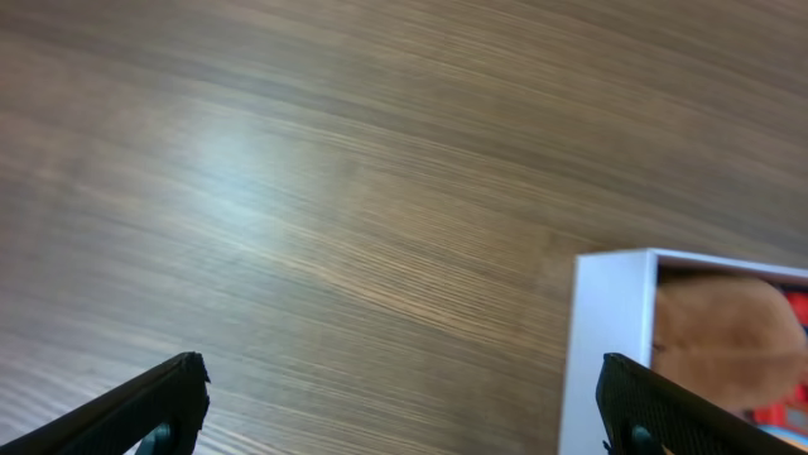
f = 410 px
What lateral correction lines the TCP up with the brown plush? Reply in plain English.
It comes to 19.7 cm right.
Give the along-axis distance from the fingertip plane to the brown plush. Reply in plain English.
Close to 11.9 cm.
